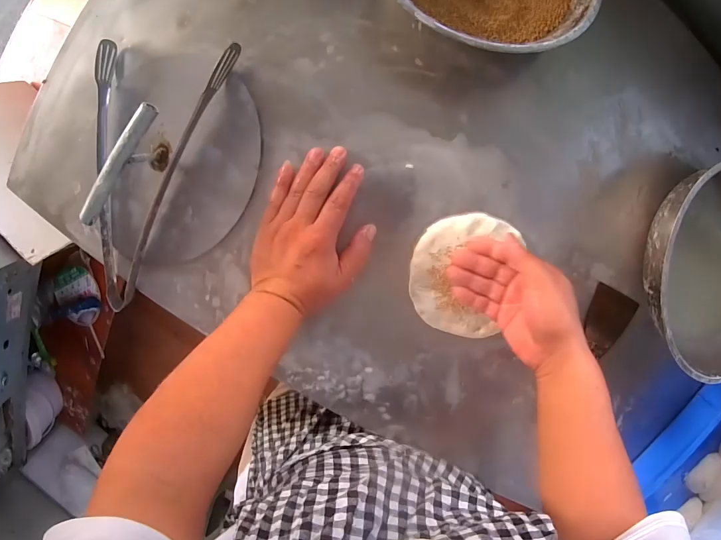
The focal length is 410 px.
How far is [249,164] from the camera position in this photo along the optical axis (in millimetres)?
411

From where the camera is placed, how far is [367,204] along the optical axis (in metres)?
0.428

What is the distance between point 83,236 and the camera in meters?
0.436

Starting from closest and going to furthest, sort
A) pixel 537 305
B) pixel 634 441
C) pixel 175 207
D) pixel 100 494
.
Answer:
pixel 100 494 → pixel 537 305 → pixel 175 207 → pixel 634 441

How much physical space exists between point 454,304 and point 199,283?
291mm

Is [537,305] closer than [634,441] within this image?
Yes

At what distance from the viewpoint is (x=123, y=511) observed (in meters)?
0.210

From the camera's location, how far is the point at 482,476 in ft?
1.684

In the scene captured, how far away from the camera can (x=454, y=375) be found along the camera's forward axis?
1.527ft

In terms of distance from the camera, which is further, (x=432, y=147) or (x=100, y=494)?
(x=432, y=147)

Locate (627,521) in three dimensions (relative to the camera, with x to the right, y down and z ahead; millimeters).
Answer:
(233, 215, 251)

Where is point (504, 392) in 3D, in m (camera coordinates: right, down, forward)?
(0.178, 0.150, 0.469)

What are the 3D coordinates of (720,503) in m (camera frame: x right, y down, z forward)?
(0.735, 0.451, 0.484)

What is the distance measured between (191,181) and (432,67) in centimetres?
28.1

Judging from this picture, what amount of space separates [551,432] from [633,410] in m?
0.260

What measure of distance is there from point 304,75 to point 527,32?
0.767 ft

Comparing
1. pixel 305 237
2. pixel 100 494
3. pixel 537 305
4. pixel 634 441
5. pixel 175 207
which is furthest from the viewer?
pixel 634 441

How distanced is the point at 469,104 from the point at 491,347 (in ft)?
0.906

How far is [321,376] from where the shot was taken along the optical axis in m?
0.473

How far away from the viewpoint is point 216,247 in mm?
445

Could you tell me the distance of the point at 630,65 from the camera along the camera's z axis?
0.373 meters

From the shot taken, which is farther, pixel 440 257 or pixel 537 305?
pixel 440 257

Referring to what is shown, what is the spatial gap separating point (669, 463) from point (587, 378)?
0.310 metres
